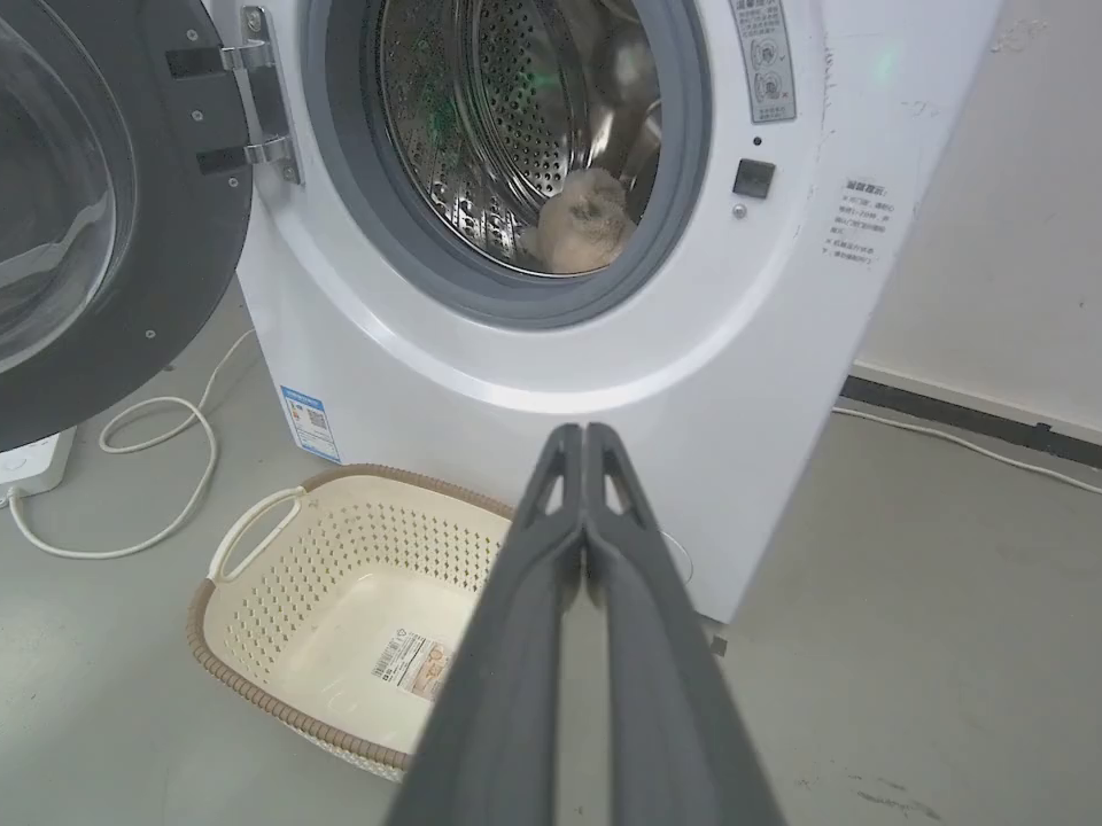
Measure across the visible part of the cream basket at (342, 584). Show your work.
Actual size ≈ 25.2 cm
Endpoints: (282, 722), (393, 470)
Apparent size = sqrt((393 - 282)^2 + (722 - 470)^2) = 275 px
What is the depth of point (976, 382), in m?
0.880
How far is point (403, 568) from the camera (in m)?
0.660
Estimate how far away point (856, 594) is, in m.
0.686
